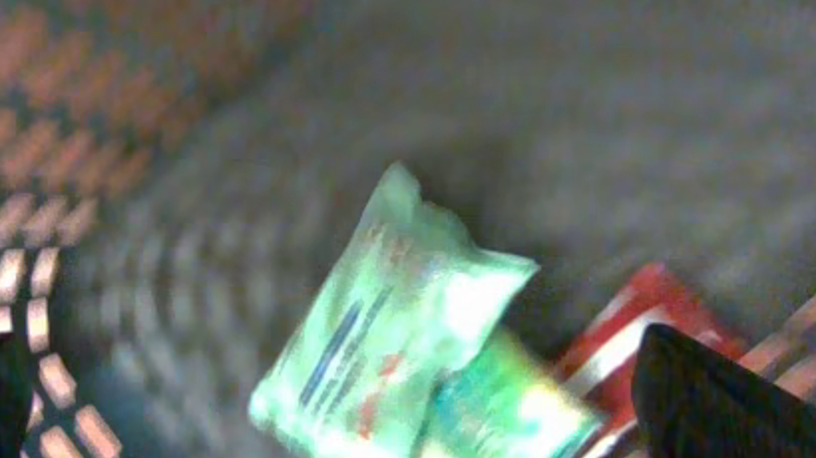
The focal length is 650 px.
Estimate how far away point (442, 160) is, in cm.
30.0
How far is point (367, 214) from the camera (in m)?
0.299
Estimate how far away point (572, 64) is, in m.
0.294
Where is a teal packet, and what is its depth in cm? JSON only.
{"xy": [416, 293], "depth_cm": 26.4}
